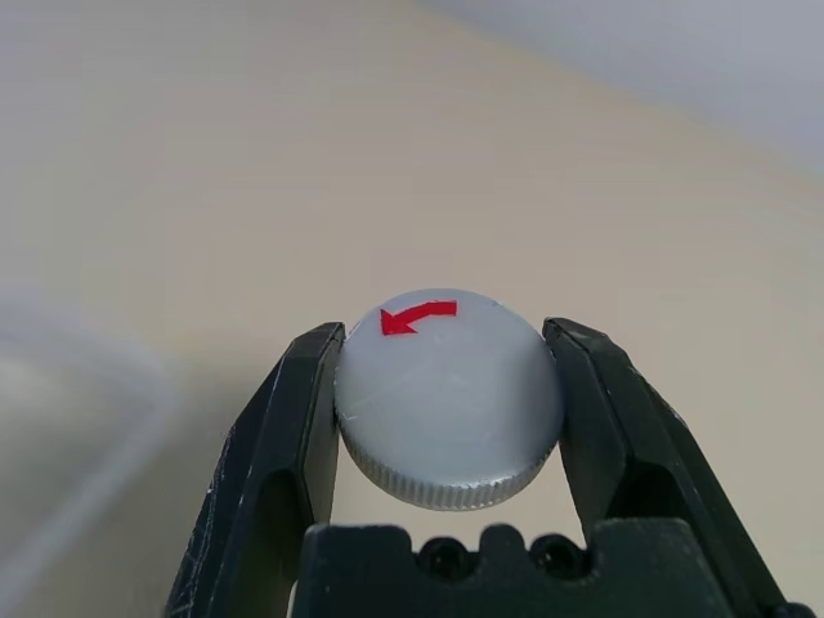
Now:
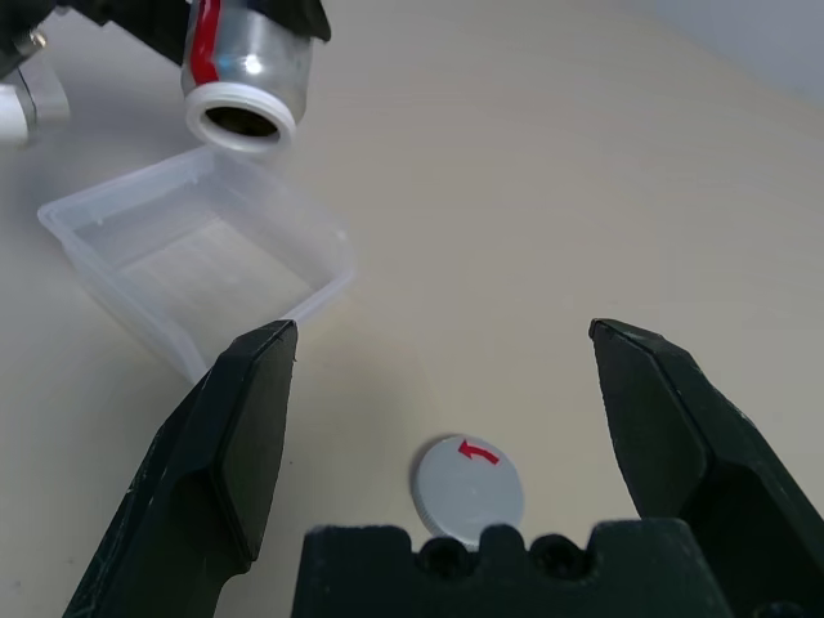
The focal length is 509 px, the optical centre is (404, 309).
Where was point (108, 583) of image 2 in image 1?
on the gripper
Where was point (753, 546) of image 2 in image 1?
on the gripper
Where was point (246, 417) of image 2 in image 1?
on the gripper
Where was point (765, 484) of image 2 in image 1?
on the gripper
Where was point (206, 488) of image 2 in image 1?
on the gripper
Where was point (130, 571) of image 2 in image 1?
on the gripper
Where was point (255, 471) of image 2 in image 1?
on the gripper
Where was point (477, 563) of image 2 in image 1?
on the gripper
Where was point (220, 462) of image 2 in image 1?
on the gripper
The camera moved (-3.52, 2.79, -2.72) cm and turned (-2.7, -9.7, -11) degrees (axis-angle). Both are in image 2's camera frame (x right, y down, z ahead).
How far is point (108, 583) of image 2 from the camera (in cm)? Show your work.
Same point in image 1: it moves with the camera, so can't triangulate
Estimated depth ≈ 6.1 cm
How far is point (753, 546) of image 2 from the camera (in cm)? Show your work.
Same point in image 1: it moves with the camera, so can't triangulate
Estimated depth ≈ 7.2 cm
